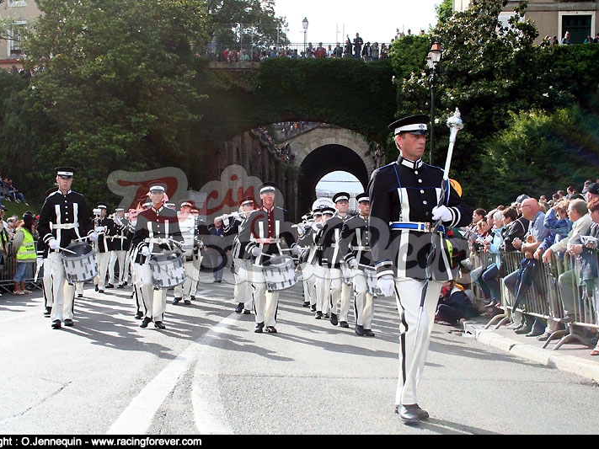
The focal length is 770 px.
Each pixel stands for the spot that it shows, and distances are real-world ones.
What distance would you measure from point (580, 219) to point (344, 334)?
4.01 meters

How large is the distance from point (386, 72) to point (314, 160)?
118ft

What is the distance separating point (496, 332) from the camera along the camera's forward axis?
11510 mm

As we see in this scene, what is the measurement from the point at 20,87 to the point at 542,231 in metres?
34.9

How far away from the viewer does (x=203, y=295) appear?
63.2ft

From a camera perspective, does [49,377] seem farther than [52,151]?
No

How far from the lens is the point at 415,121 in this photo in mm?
6518

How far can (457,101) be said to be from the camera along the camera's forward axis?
34.6 meters

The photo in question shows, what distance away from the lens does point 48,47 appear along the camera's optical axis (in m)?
36.5

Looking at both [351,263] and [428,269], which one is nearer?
[428,269]

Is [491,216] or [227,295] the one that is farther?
[227,295]

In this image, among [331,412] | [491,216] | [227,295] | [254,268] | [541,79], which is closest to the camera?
[331,412]

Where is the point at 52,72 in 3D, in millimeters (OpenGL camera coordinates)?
(-11464, 7082, -35901)

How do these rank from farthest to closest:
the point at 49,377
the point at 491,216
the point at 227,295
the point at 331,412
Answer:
the point at 227,295, the point at 491,216, the point at 49,377, the point at 331,412

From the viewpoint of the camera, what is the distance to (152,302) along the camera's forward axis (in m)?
12.2

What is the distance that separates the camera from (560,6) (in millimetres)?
40332

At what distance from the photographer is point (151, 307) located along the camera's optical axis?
40.2ft

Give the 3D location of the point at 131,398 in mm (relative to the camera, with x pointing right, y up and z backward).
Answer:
(-1423, -1465, -6531)

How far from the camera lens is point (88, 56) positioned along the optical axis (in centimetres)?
3600

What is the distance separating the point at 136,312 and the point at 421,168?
318 inches

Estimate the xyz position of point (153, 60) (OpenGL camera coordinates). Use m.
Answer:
(-6.92, 7.80, -36.74)

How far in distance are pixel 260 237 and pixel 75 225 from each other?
2.97 meters

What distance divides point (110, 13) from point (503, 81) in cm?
1827
